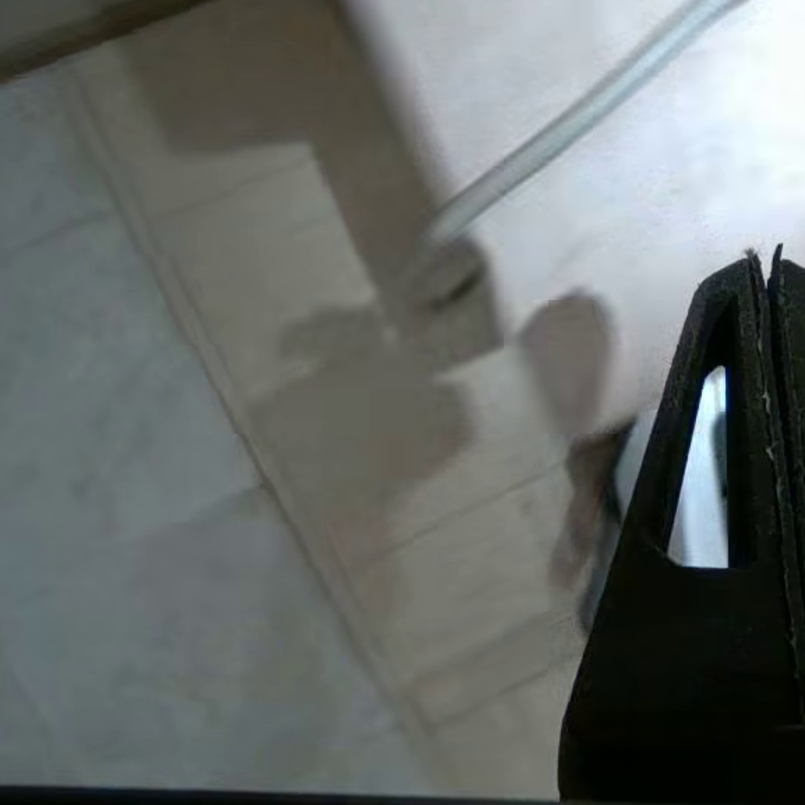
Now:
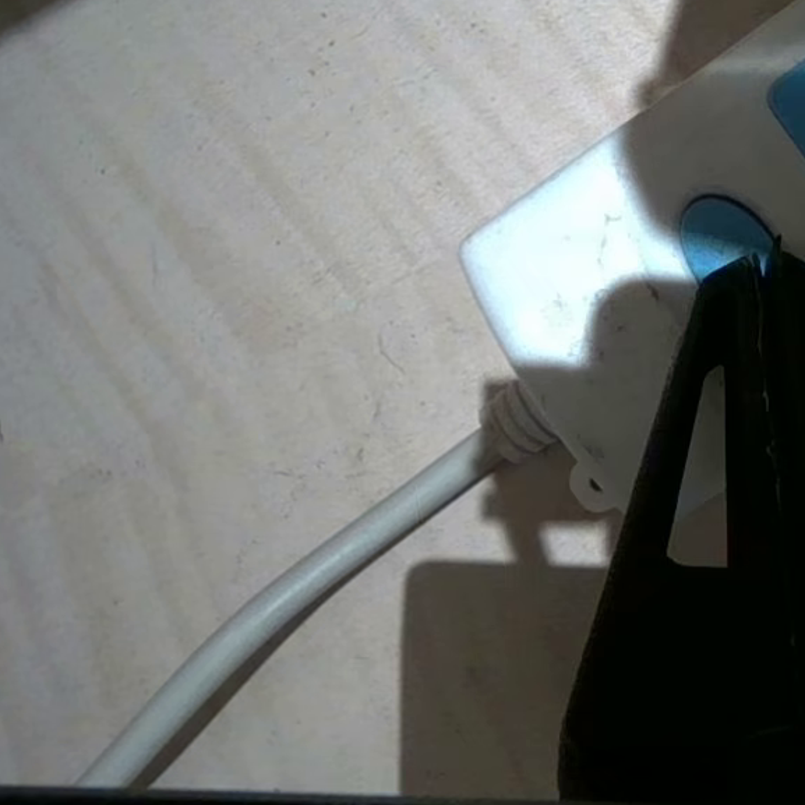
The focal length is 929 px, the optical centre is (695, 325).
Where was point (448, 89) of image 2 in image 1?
out of view
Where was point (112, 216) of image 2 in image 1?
out of view
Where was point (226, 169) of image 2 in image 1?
out of view
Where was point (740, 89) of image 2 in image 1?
out of view
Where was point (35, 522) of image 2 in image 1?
out of view
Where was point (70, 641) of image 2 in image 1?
[418, 94]
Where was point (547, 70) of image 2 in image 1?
out of view
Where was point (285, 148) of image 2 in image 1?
out of view
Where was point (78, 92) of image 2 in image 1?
out of view
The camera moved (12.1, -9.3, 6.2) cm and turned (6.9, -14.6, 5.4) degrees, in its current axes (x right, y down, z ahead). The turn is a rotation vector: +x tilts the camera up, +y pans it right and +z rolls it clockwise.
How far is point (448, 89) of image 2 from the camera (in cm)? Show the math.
Match in image 1: out of view, so can't triangulate
Depth by eye ≈ 19.6 cm
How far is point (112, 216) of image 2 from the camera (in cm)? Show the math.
Match in image 1: out of view, so can't triangulate
Depth by eye ≈ 20.1 cm
